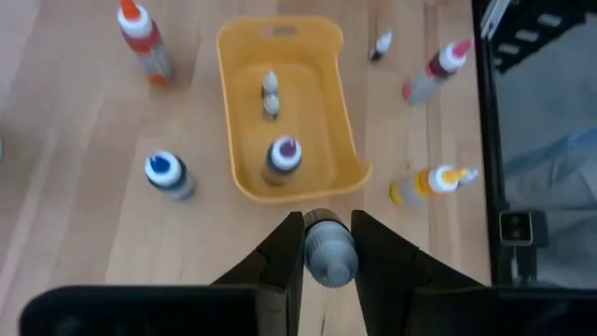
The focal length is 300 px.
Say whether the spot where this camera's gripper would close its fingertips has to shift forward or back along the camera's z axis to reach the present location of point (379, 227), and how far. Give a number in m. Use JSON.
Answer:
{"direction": "back", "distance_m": 0.021}

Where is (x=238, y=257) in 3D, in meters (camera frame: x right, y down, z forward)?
(-0.072, 0.098, 0.344)

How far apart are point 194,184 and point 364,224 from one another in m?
0.299

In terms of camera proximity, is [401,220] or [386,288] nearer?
[386,288]

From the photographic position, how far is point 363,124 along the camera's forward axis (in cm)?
41.7

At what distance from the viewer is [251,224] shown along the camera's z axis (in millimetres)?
355

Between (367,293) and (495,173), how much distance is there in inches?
17.63

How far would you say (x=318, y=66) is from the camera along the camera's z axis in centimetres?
40.6

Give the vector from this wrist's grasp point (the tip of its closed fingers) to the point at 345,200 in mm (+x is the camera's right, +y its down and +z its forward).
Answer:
(46, 18, 277)

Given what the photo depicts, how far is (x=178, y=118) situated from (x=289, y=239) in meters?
0.334

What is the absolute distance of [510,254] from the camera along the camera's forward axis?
39.7cm

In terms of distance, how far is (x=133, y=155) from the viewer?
0.346m

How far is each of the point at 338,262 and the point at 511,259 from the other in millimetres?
420

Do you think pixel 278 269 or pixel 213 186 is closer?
pixel 278 269

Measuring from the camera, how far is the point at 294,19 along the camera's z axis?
1.122 feet

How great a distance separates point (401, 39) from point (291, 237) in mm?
473

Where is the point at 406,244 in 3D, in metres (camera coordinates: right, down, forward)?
(0.027, 0.019, 0.077)

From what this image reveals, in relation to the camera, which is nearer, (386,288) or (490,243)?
(386,288)

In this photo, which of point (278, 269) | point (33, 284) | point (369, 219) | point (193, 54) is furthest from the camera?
point (193, 54)

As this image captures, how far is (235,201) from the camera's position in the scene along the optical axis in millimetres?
358

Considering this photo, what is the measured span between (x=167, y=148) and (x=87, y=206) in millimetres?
103

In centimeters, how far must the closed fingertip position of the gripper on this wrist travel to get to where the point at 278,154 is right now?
17.9

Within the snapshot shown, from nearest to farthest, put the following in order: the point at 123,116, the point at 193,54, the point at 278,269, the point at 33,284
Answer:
the point at 278,269 < the point at 33,284 < the point at 123,116 < the point at 193,54

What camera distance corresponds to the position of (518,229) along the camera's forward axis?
1.260 ft

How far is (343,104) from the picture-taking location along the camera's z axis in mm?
363

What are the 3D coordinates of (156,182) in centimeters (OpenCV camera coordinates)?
(-12.5, 1.0, 26.0)

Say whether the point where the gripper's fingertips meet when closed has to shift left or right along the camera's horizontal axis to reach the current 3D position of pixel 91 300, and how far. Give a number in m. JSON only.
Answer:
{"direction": "left", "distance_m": 0.034}
